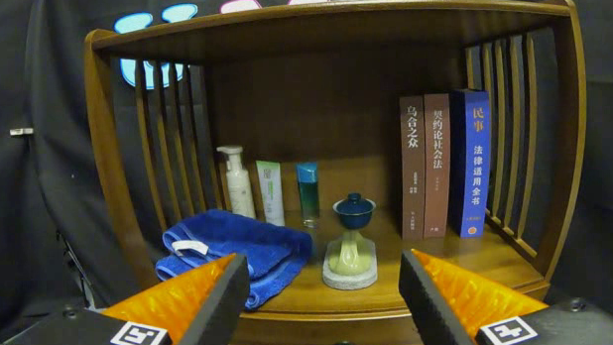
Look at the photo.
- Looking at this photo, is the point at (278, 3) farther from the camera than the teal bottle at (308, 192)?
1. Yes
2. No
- 1.
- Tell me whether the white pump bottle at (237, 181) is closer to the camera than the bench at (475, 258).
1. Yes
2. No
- 2.
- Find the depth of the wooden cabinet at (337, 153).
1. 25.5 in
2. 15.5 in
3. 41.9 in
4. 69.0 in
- 1.
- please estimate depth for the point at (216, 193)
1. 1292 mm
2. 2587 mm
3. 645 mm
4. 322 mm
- 3.
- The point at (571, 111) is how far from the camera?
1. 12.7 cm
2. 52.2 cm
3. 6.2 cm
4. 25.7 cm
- 4.
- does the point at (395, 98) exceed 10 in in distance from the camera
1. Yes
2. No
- 1.
